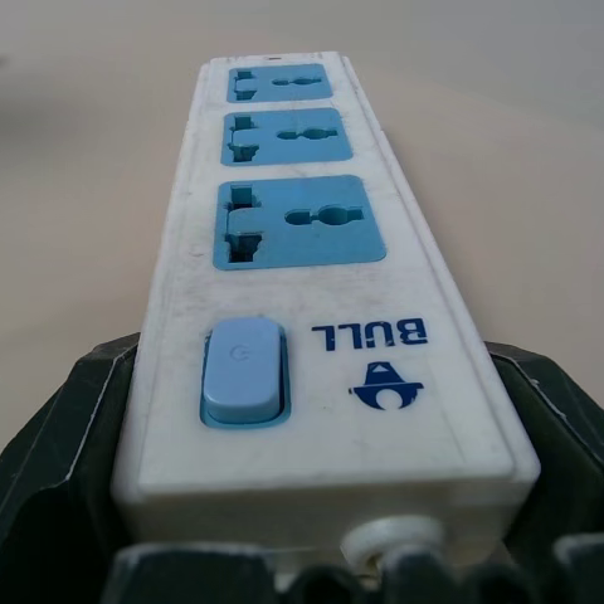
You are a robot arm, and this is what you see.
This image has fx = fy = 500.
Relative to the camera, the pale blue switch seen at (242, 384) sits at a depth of 2.6 in.
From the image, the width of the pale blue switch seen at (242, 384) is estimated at 0.4 in.
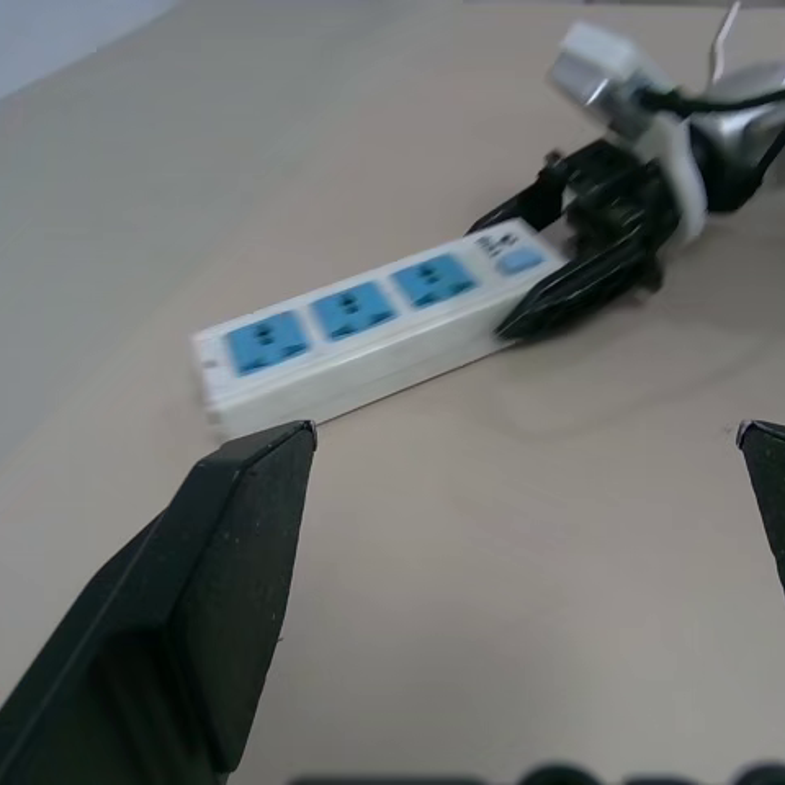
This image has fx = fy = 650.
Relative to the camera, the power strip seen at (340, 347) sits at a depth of 11.0 in.
